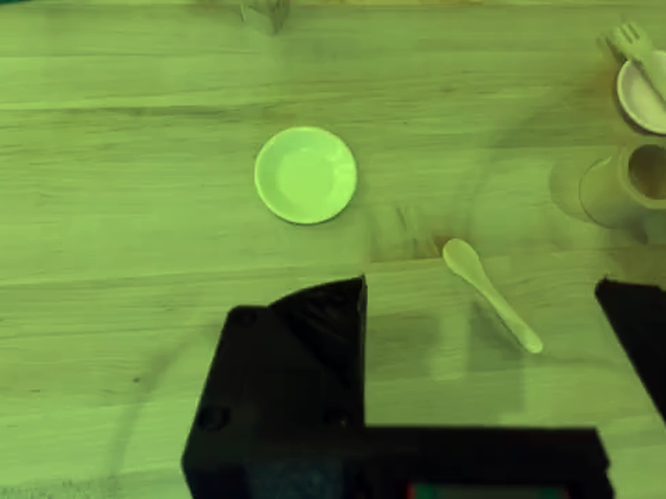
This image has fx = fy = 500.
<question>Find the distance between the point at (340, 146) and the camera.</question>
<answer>about 40.5 centimetres</answer>
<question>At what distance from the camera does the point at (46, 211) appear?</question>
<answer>about 39.9 centimetres</answer>
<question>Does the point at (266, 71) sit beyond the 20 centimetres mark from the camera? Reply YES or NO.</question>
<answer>YES</answer>
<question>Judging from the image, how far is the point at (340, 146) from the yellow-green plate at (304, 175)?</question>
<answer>about 3.7 centimetres</answer>
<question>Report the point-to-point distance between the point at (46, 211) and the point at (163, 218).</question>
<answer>about 8.5 centimetres</answer>
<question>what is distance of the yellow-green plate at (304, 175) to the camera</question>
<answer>about 40.7 centimetres</answer>
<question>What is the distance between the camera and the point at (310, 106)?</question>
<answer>about 42.4 centimetres</answer>
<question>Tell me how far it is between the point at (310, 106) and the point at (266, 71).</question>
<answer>about 4.7 centimetres</answer>
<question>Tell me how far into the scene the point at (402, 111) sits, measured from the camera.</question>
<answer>about 42.6 centimetres</answer>
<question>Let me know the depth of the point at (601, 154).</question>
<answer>about 42.5 centimetres</answer>
